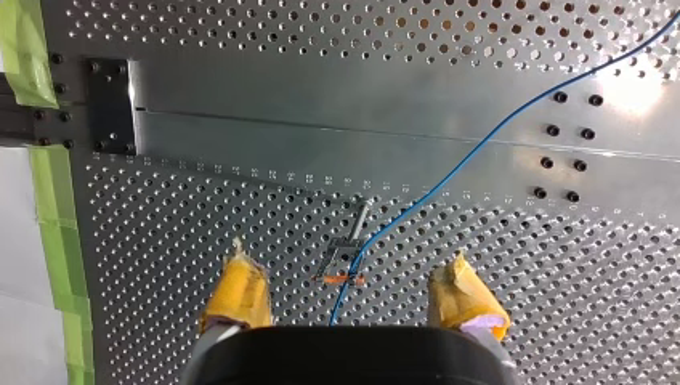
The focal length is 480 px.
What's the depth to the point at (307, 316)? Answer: Approximately 0.557 m.
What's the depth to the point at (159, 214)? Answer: Approximately 0.543 m.
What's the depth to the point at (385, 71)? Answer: Approximately 0.453 m.
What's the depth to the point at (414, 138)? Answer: Approximately 0.469 m.
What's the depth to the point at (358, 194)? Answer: Approximately 0.498 m.
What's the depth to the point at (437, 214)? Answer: Approximately 0.491 m.
